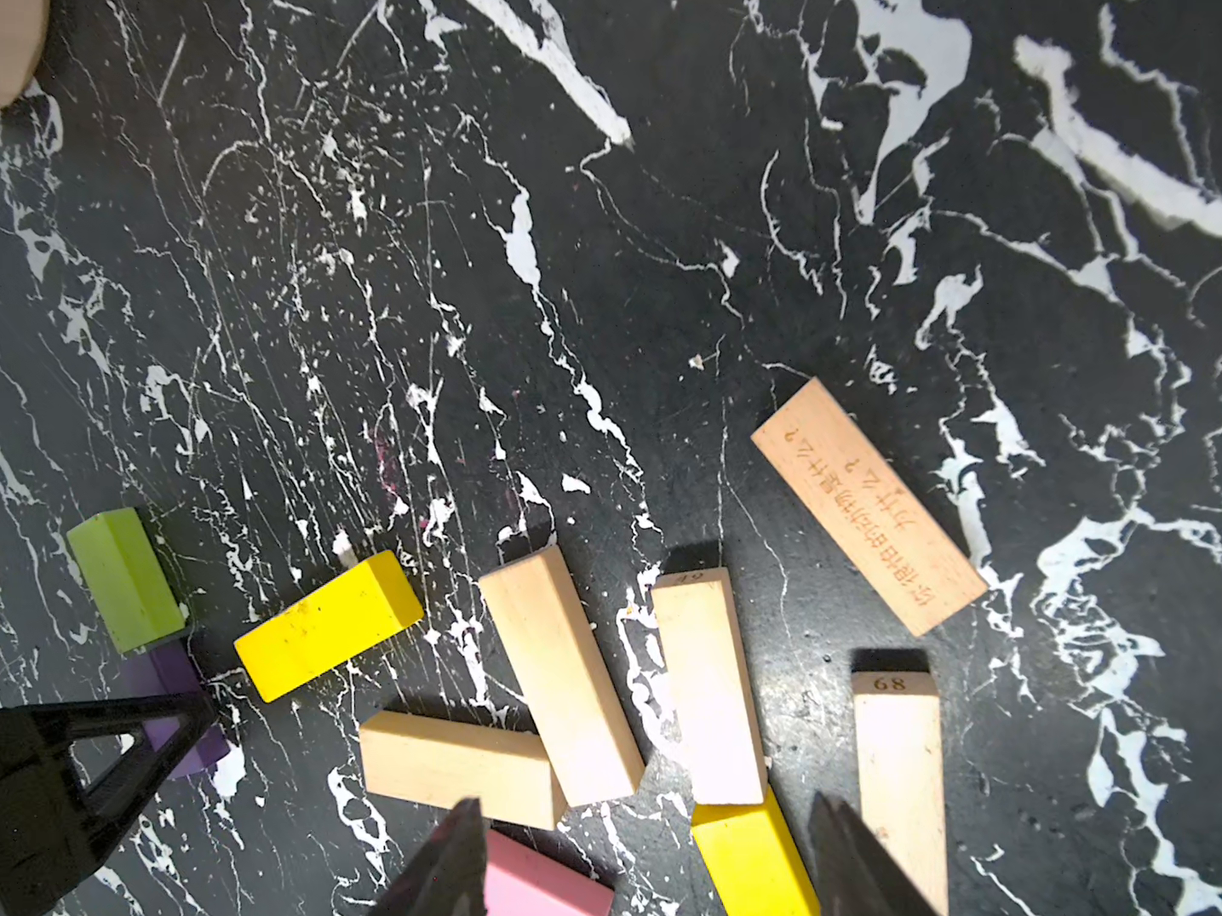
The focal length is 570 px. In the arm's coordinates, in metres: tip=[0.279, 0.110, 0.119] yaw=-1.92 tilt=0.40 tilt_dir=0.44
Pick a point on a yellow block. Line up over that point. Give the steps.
Yellow block: at (363, 606)
Going straight down, the gripper lands at: (749, 600)
Error right in the image: about -0.151 m
Error up in the image: about -0.014 m
Image right, in the arm's axes = (cos(yaw), sin(yaw)) = (cos(-1.92), sin(-1.92)) = (-0.342, -0.940)
Image up, in the arm's axes = (-sin(yaw), cos(yaw)) = (0.940, -0.342)
Move = error right * image right + error up * image up = -0.151 * (-0.342, -0.940) + (-0.014) * (0.940, -0.342) = (0.038, 0.147) m
Target = tip + move = (0.279, 0.110) + (0.038, 0.147) = (0.317, 0.257) m
Length of the move = sqrt(0.038^2 + 0.147^2) = 0.152 m
Lined up before the move (within 0.02 m)? 0.152 >= 0.02, so no
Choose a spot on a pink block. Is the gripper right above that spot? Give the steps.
Pink block: at (544, 904)
Going straight down, the gripper lands at: (749, 600)
Error right in the image: about -0.076 m
Error up in the image: about -0.125 m
Image right, in the arm's axes = (cos(yaw), sin(yaw)) = (cos(-1.92), sin(-1.92)) = (-0.342, -0.940)
Image up, in the arm's axes = (-sin(yaw), cos(yaw)) = (0.940, -0.342)
Move = error right * image right + error up * image up = -0.076 * (-0.342, -0.940) + (-0.125) * (0.940, -0.342) = (-0.092, 0.114) m
Target = tip + move = (0.279, 0.110) + (-0.092, 0.114) = (0.187, 0.224) m
Length of the move = sqrt((-0.092)^2 + 0.114^2) = 0.146 m
Lined up (within 0.02 m)? 0.146 >= 0.02, so no
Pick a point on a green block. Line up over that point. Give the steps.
Green block: at (112, 549)
Going straight down, the gripper lands at: (749, 600)
Error right in the image: about -0.291 m
Error up in the image: about -0.003 m
Image right, in the arm's axes = (cos(yaw), sin(yaw)) = (cos(-1.92), sin(-1.92)) = (-0.342, -0.940)
Image up, in the arm's axes = (-sin(yaw), cos(yaw)) = (0.940, -0.342)
Move = error right * image right + error up * image up = -0.291 * (-0.342, -0.940) + (-0.003) * (0.940, -0.342) = (0.097, 0.275) m
Target = tip + move = (0.279, 0.110) + (0.097, 0.275) = (0.376, 0.385) m
Length of the move = sqrt(0.097^2 + 0.275^2) = 0.292 m
Lined up before the move (within 0.02 m)? 0.292 >= 0.02, so no
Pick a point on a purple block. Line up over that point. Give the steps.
Purple block: at (158, 670)
Going straight down, the gripper lands at: (749, 600)
Error right in the image: about -0.278 m
Error up in the image: about -0.059 m
Image right, in the arm's axes = (cos(yaw), sin(yaw)) = (cos(-1.92), sin(-1.92)) = (-0.342, -0.940)
Image up, in the arm's axes = (-sin(yaw), cos(yaw)) = (0.940, -0.342)
Move = error right * image right + error up * image up = -0.278 * (-0.342, -0.940) + (-0.059) * (0.940, -0.342) = (0.040, 0.281) m
Target = tip + move = (0.279, 0.110) + (0.040, 0.281) = (0.319, 0.391) m
Length of the move = sqrt(0.040^2 + 0.281^2) = 0.284 m
Lined up before the move (within 0.02 m)? 0.284 >= 0.02, so no
